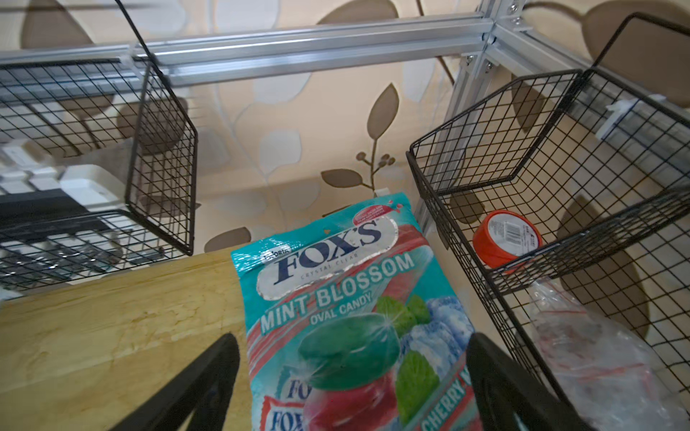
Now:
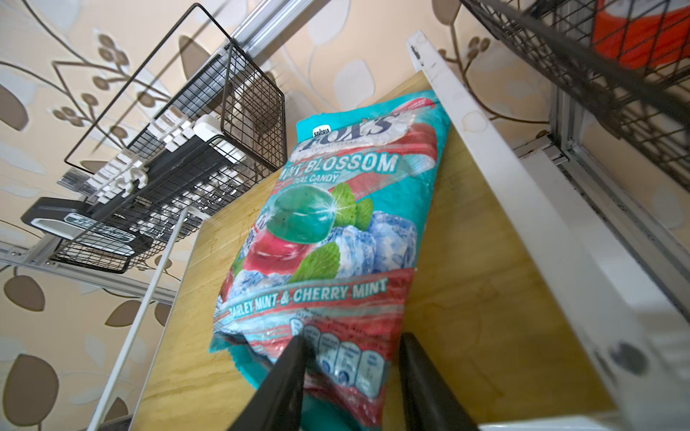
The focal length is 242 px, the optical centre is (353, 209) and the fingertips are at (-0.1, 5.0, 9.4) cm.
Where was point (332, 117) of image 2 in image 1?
[287, 236]
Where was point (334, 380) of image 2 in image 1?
out of view
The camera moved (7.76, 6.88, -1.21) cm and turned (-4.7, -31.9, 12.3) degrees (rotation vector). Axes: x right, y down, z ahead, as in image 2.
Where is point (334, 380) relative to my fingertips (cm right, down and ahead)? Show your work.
Same point in image 1: out of view, so can't triangulate
Depth by eye ~ 8.1 cm
Right of the camera ~ -0.7 cm
Down from the camera ~ 5.4 cm
Offset = (right, down, depth) - fingertips = (-0.7, 5.4, 8.1) - (-0.1, 5.0, 9.4) = (-0.6, 0.4, -1.3) cm
Between the fingers? yes
